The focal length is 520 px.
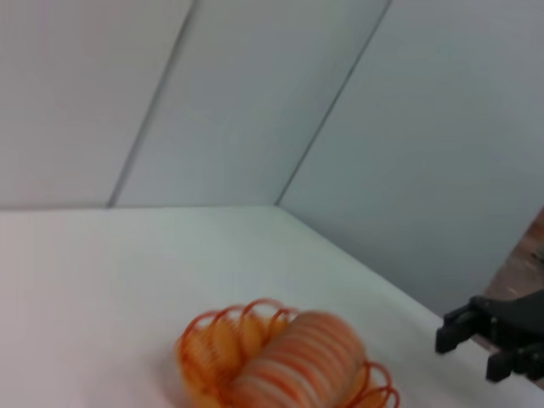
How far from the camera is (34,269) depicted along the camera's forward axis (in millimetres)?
413

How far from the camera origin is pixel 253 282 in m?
0.594

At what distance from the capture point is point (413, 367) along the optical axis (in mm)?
604

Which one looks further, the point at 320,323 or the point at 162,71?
the point at 162,71

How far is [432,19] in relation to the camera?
819 millimetres

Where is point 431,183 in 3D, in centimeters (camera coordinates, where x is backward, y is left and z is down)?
(-84.9, -26.9, -3.8)

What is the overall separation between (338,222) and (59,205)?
0.518m

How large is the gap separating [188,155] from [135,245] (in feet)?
0.495

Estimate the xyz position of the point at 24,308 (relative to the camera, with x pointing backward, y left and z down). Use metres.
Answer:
(-0.367, 0.170, 0.072)

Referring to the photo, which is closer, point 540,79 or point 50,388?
point 50,388

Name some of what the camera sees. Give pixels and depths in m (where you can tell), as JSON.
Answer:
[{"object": "basket", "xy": [200, 340], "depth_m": 0.377}, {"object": "bread", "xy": [297, 365]}]

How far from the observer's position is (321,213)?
92.3cm

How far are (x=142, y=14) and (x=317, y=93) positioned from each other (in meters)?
0.401

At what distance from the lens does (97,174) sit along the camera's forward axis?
534 mm

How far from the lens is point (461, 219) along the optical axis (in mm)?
840

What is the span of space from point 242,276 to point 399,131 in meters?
0.415

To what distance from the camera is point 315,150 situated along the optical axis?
35.89 inches

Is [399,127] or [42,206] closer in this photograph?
[42,206]
